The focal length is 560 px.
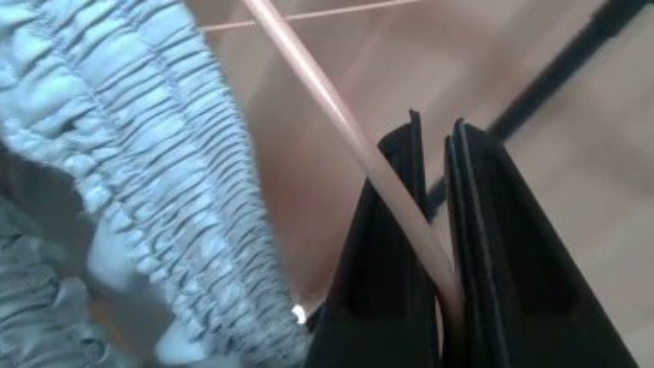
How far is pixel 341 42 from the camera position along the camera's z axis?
29.68 inches

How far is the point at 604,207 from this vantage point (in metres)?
0.729

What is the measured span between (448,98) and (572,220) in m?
0.254

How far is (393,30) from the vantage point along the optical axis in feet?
2.321

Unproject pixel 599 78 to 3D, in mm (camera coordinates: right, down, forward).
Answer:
(335, -130, 647)

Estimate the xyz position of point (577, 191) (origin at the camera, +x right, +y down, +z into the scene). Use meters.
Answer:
(0.351, 0.011, 0.748)

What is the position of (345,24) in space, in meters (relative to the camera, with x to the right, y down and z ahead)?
(0.025, -0.210, 0.731)

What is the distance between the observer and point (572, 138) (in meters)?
0.714

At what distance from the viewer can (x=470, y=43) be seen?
0.677 metres

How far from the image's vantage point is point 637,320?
78.7 cm

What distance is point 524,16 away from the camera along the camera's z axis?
62.4 cm

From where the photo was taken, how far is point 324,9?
727mm

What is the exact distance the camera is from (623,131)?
2.177 ft
